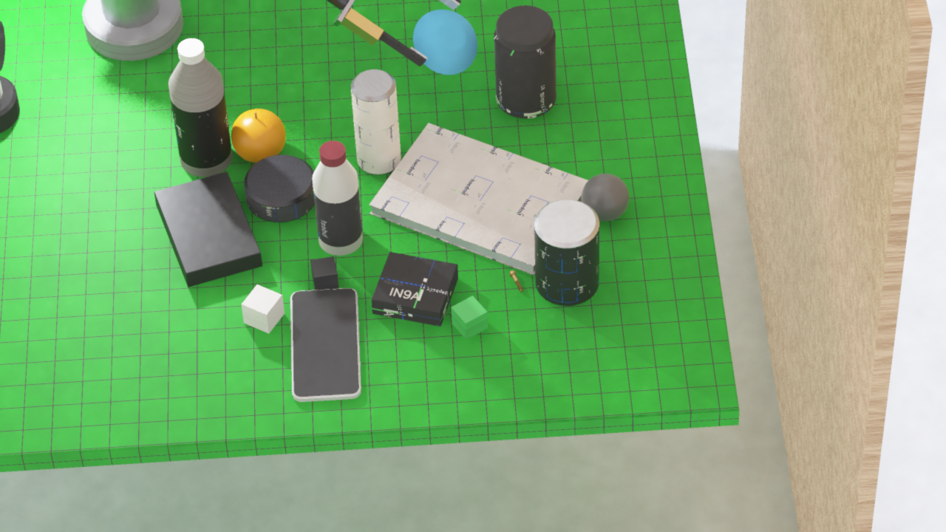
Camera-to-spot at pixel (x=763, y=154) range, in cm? 419 centimetres
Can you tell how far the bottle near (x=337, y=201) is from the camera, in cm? 344 centimetres
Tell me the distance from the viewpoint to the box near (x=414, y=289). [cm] 343 centimetres
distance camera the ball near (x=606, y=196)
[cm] 349 centimetres
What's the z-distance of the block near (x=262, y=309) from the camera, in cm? 341 centimetres
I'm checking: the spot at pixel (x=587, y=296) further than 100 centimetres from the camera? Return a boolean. true
